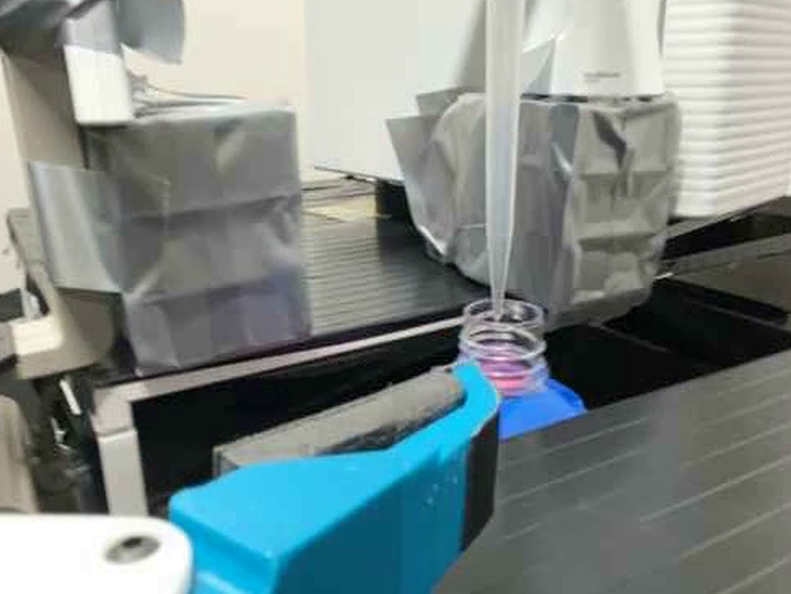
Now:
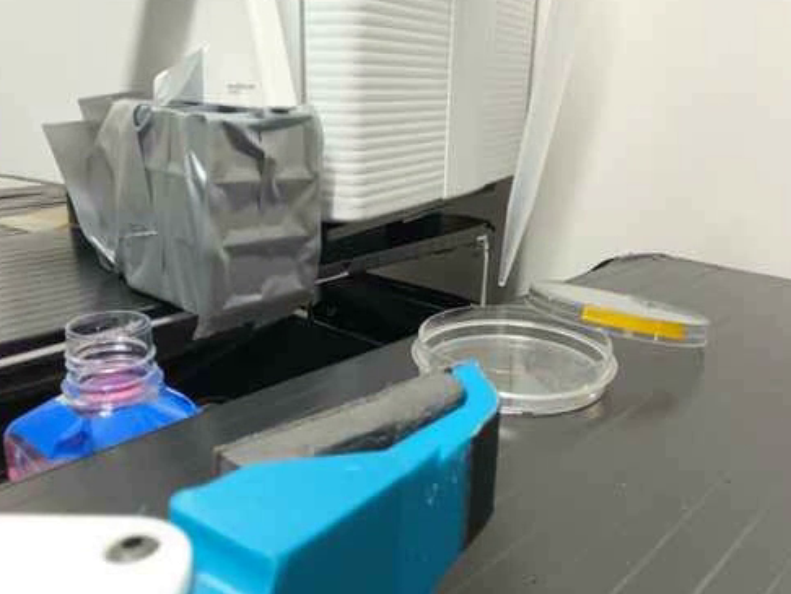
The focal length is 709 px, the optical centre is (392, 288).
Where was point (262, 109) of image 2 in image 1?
[626, 98]
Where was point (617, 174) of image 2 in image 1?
out of view
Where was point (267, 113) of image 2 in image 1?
[633, 101]
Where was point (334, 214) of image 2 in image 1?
[679, 209]
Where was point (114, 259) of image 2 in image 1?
[444, 249]
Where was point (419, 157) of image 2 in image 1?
[771, 148]
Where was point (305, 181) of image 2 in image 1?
[658, 174]
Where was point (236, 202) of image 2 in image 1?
[594, 195]
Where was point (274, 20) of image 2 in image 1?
[648, 3]
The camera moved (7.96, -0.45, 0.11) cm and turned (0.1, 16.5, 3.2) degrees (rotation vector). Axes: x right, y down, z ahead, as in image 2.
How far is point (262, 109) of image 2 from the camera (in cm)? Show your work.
Match in image 1: (626, 98)
Lens distortion: small
Without the rotation = (626, 98) rotated by (-0.1, -16.5, -3.2) degrees = (404, 102)
Parallax in x = 404 − 262 = 142 px
Pixels from centre = 404 − 392 = 12 px
Depth = (focal length × move right − pixels from centre × move ahead) ÷ parallax = (709 × 7.96 − 12 × 0.11) ÷ 142 = (5643.64 − 1.32) ÷ 142 = 5642.32 ÷ 142 = 39.7 cm
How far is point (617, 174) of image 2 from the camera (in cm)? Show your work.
Match in image 1: out of view, so can't triangulate
Depth by eye ≈ 68.9 cm
